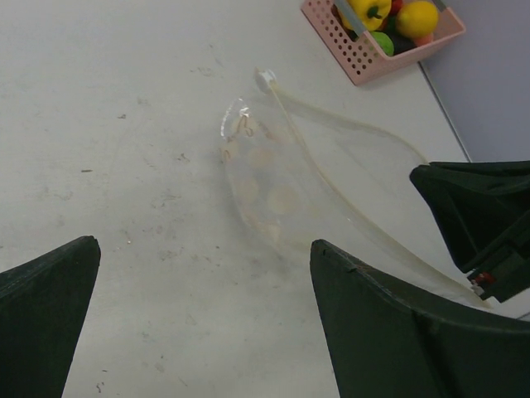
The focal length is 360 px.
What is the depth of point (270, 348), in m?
0.431
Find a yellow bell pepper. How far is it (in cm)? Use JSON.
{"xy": [372, 18], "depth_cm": 61.1}
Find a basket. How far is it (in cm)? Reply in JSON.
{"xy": [363, 58], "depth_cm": 62.7}
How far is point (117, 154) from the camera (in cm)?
45.2
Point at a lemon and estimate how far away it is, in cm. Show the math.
Pixel: (418, 16)
Edges: (396, 19), (438, 19)
Size in the image = 438 - 396 = 42 px
Actual size ≈ 7.6 cm
Depth = focal length × actual size / size in the image = 360 × 7.6 / 42 = 65.1 cm
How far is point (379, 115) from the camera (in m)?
0.660
